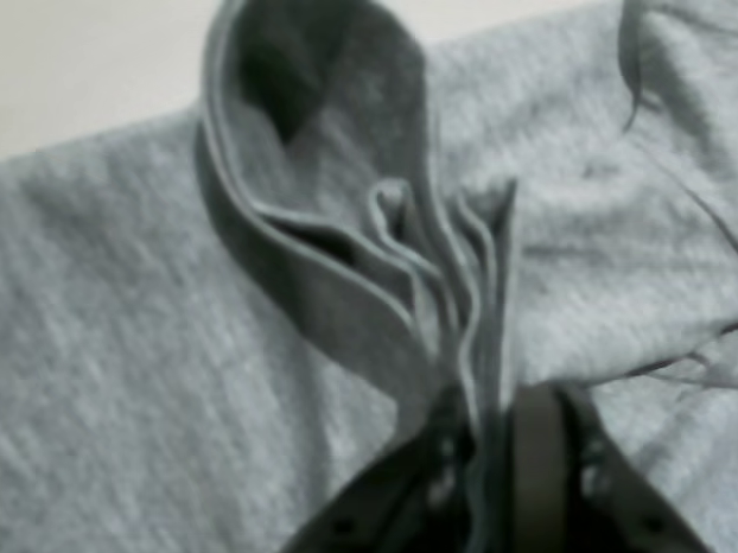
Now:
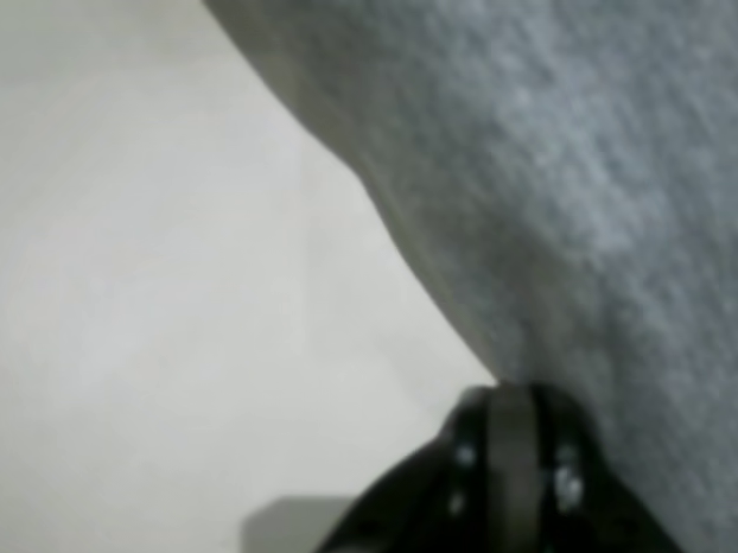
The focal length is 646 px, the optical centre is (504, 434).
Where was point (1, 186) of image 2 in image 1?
out of view
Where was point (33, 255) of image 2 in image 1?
out of view
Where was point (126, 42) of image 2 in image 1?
out of view
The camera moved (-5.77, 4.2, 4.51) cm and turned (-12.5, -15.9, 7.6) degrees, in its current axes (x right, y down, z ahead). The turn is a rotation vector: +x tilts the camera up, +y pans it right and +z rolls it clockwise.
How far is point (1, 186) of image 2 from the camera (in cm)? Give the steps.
In image 1: out of view, so can't triangulate
Depth by eye ≈ 10.9 cm
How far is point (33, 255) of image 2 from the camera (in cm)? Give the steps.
In image 1: out of view, so can't triangulate
Depth by eye ≈ 11.2 cm
